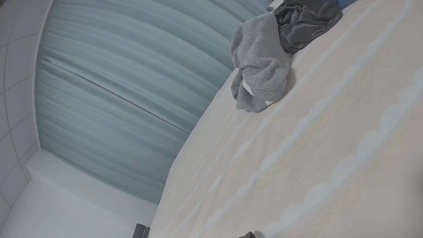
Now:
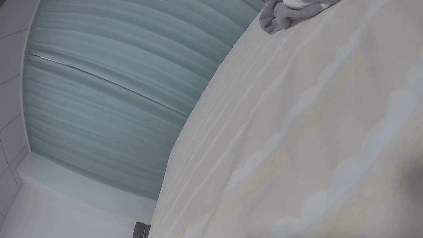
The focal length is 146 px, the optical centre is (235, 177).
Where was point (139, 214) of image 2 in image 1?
[139, 216]
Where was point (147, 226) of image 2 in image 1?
[147, 228]
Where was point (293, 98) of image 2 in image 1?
[213, 207]
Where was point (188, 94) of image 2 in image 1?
[189, 110]
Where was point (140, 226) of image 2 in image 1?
[140, 228]
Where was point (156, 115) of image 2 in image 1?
[158, 128]
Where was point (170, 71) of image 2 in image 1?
[171, 88]
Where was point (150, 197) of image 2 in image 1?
[151, 200]
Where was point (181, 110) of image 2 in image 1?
[180, 125]
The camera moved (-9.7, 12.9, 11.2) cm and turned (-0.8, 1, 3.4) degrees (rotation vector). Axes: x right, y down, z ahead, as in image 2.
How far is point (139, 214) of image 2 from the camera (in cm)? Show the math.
Same point in image 1: (139, 216)
Lens distortion: too large to triangulate
Depth ≈ 203.0 cm
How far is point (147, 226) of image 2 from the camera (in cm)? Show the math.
Same point in image 1: (147, 228)
Lens distortion: too large to triangulate
Depth ≈ 201.7 cm
